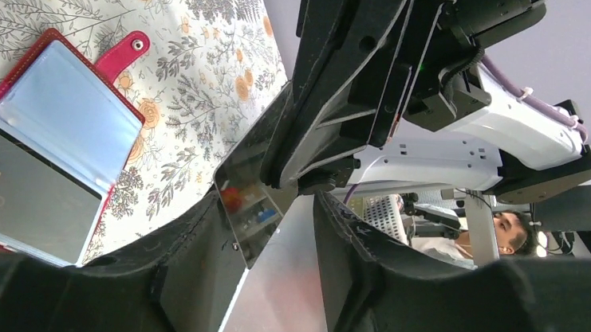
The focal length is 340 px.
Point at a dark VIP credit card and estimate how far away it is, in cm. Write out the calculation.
Position in the image: (13, 193)
Edge pixels: (5, 235), (52, 164)
Size in the image = sqrt((52 - 5)^2 + (235 - 164)^2) = 85 px
Real size: about 5.1 cm
Depth = focal length * real size / size in the image = 340 * 5.1 / 85 = 20.4 cm
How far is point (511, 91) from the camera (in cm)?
34.0
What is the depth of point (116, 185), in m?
0.284
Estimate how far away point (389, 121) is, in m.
0.198
